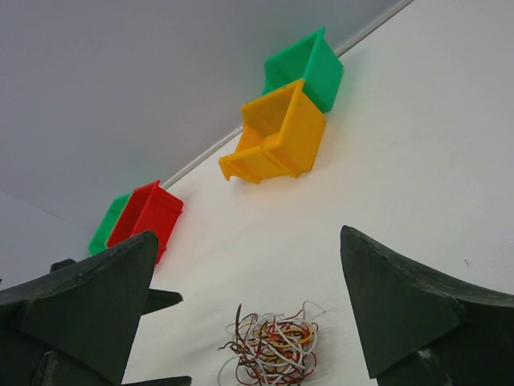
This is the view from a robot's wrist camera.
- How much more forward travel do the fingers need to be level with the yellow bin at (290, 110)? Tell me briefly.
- To be level with the yellow bin at (290, 110), the gripper must still advance 0.289 m.
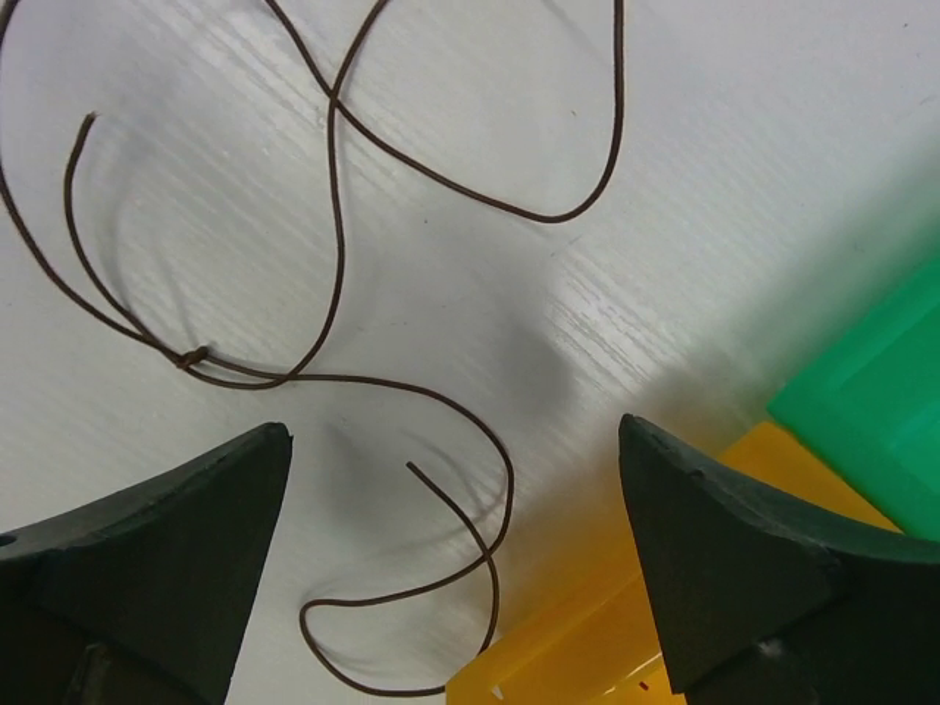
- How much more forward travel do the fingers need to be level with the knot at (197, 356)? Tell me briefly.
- To be level with the knot at (197, 356), the gripper must still advance 0.023 m.
